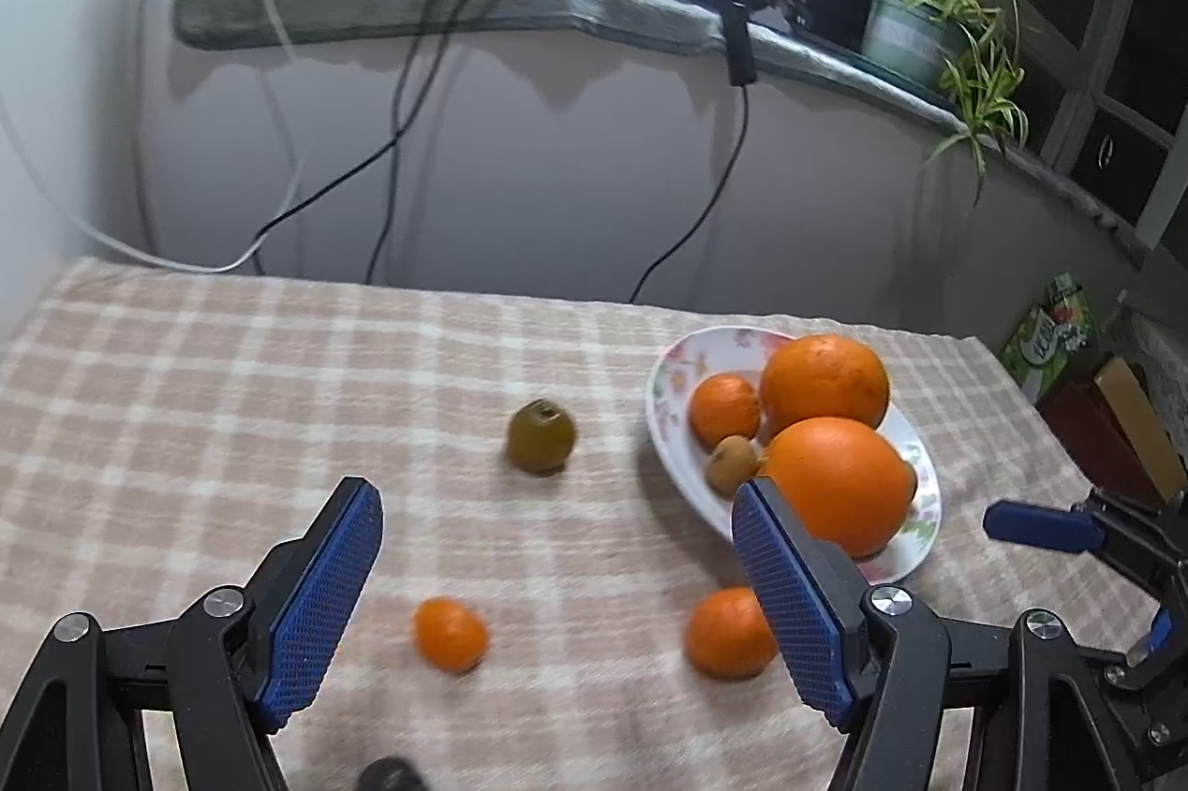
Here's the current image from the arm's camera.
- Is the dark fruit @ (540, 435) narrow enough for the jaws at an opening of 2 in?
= Yes
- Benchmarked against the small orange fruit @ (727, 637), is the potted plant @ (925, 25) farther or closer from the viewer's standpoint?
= farther
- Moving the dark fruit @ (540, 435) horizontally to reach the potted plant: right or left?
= right
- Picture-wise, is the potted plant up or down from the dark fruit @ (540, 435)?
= up
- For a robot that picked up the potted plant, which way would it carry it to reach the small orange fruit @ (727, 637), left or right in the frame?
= left
